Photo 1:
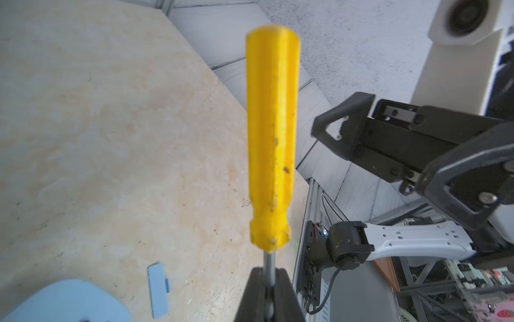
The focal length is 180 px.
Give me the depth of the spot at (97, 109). Estimated at 280 millimetres.
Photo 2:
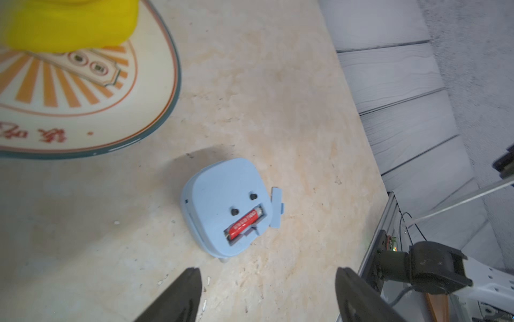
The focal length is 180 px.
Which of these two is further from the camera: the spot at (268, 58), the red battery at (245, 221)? The farther one is the spot at (268, 58).
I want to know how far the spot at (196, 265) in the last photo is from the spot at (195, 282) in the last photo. About 119 millimetres apart.
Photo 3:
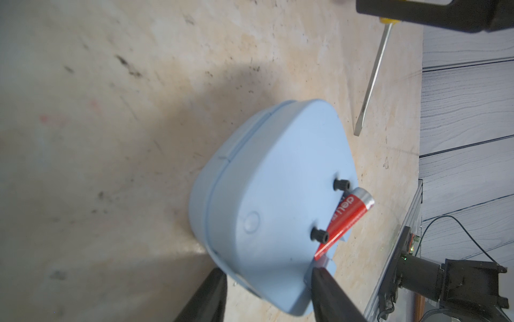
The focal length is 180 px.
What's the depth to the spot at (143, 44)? The spot at (143, 44) sits about 64 millimetres away.
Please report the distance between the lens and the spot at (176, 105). I'd estimate 73 millimetres.
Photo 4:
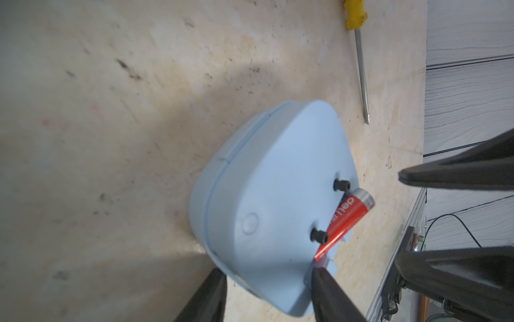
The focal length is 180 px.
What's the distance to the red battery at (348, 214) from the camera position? 100 millimetres from the camera.
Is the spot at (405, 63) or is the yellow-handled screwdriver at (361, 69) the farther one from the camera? The spot at (405, 63) lies farther out.
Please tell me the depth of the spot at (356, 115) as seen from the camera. The depth is 189 millimetres.
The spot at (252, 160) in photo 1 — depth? 62 millimetres or so.
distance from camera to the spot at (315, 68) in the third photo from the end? Somewhere near 471 millimetres.
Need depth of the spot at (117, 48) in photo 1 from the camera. I'd say 359 millimetres.
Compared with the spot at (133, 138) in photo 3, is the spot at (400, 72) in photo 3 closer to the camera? no
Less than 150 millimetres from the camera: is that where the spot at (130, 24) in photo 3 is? yes
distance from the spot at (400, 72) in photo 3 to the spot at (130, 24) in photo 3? It's about 374 millimetres.
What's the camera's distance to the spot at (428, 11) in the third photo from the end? Roughly 469 millimetres.
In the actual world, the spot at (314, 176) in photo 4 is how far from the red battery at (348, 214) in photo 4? ~36 millimetres
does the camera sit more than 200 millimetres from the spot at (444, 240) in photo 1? yes
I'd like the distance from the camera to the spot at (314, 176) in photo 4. Roughly 83 millimetres.
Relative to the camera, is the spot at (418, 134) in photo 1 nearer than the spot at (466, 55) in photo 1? no
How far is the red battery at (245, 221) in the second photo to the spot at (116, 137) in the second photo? I'd say 141 millimetres.
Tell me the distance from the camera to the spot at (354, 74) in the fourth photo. It's about 179 millimetres away.
